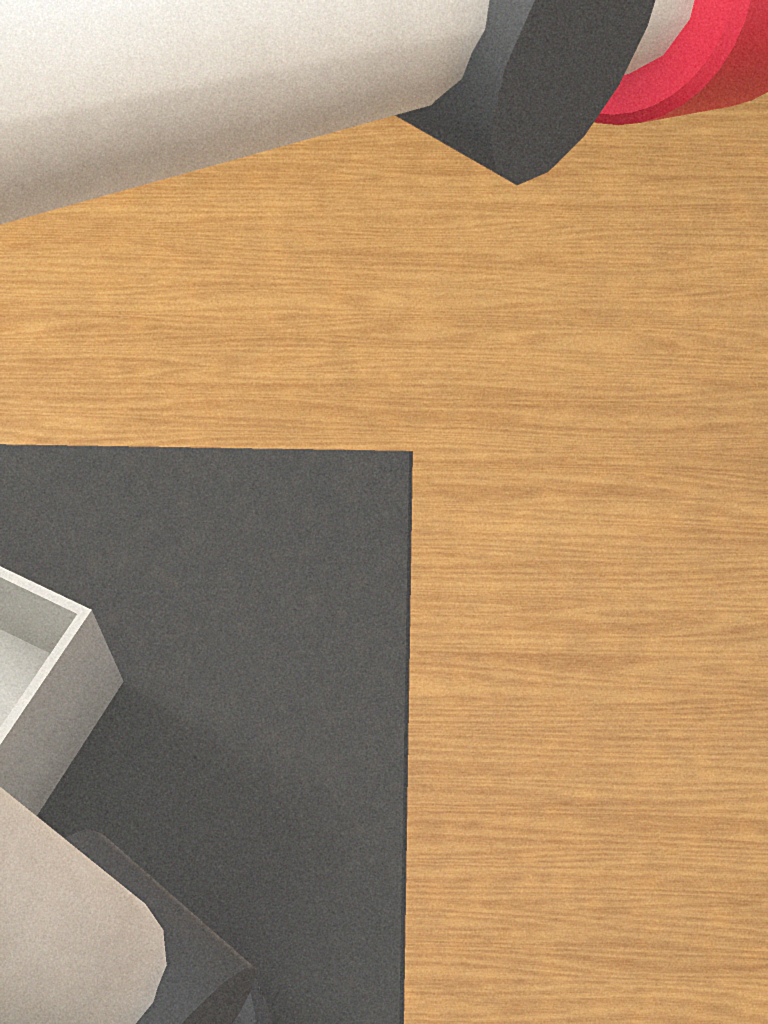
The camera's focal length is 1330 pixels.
Please report the distance between the lens and the surface at (502, 188). (Unit: cm)
Answer:
203.7 cm
the surface at (60, 851) vs the surface at (17, 720), which is further away
Answer:
the surface at (17, 720)
How much more depth does the surface at (424, 161) have than the surface at (17, 670) in cm?
Answer:
145.2 cm
Would the surface at (71, 734) be more than 40 cm from the camera in this shot?
Answer:
yes
Now find how far the surface at (71, 734) is from the surface at (17, 720). (Unit: cm)
Answer:
5.9 cm
Report the depth value at the surface at (643, 42). (Unit: cm)
Answer:
32.3 cm
